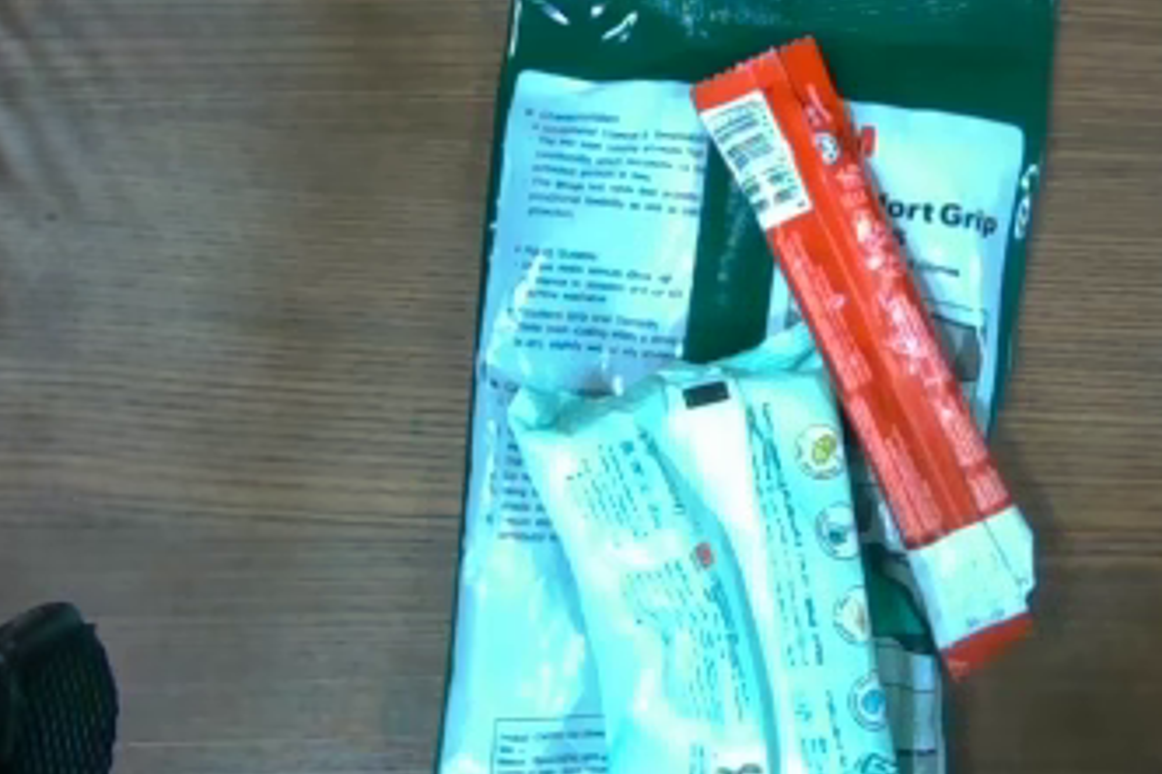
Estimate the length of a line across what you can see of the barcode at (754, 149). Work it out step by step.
Actual size ≈ 3.1 cm
Endpoints: (731, 102), (789, 218)
Size in the image = √((789 − 731)² + (218 − 102)²) = 130 px
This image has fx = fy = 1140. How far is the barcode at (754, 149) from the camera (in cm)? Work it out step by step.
Distance from the camera = focal length × actual size ÷ size in the image = 1140 × 3.1 ÷ 130 = 27.2 cm
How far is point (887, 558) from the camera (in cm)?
27.3
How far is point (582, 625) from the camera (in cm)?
27.2
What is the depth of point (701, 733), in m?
0.251
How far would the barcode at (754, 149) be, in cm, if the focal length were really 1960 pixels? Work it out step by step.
Distance from the camera = focal length × actual size ÷ size in the image = 1960 × 3.1 ÷ 130 = 46.7 cm
